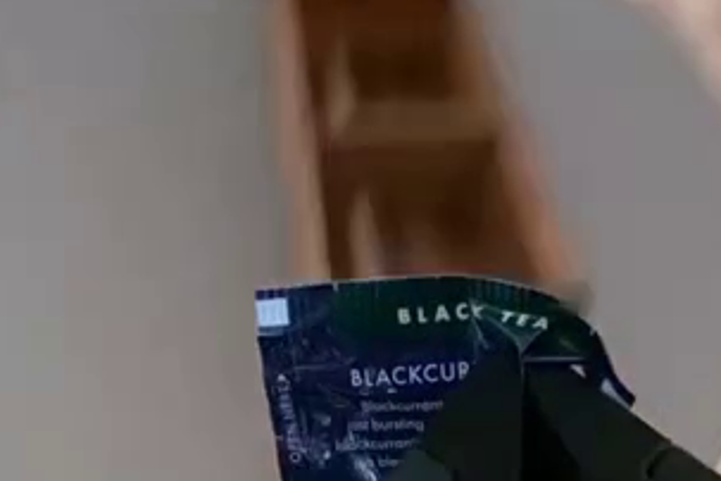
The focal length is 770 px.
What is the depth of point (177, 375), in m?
0.242
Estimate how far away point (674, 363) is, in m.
0.271
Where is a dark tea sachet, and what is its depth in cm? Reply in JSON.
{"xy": [374, 344], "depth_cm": 11.4}
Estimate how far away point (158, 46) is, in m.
0.317
